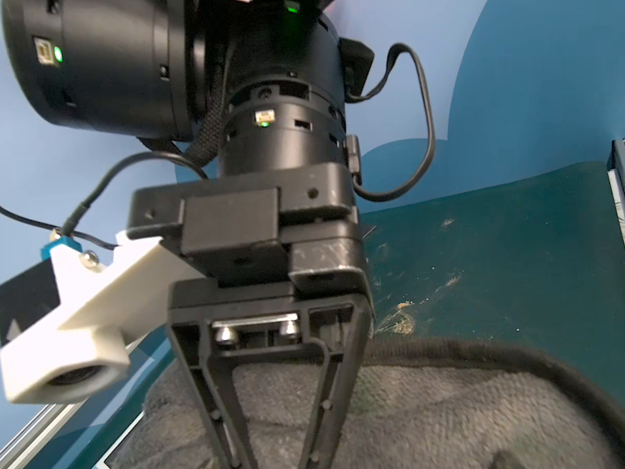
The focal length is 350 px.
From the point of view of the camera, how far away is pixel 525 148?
541mm

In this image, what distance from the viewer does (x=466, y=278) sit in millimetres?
420

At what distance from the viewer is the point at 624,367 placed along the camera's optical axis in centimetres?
25.4

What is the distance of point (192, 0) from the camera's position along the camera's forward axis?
0.13 metres

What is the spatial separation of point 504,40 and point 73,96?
546 millimetres

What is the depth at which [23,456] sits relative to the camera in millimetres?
462

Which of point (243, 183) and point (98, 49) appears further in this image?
point (98, 49)

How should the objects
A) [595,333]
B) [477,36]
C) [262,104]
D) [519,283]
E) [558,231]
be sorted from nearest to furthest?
1. [262,104]
2. [595,333]
3. [519,283]
4. [558,231]
5. [477,36]

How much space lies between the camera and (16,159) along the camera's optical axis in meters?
0.54

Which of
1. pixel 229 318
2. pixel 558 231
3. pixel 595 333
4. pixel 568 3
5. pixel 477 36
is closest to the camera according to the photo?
pixel 229 318

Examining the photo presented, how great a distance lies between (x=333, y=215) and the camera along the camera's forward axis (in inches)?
3.69

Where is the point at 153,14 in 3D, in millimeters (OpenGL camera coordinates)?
(-51, 66, -128)

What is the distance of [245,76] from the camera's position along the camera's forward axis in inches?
5.22

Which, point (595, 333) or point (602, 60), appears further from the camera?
point (602, 60)

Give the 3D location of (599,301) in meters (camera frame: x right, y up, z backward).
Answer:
(0.285, -0.062, -0.309)

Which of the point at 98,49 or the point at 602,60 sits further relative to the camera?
the point at 602,60

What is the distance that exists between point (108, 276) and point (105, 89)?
0.07 m

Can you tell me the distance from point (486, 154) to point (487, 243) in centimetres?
19.5

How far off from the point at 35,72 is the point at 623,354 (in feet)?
1.34

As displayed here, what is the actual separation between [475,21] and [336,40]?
0.46 meters

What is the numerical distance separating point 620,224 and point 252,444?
1.537 ft

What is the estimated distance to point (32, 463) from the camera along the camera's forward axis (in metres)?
0.50

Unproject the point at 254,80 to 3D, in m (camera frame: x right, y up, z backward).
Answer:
(-0.019, 0.050, -0.130)
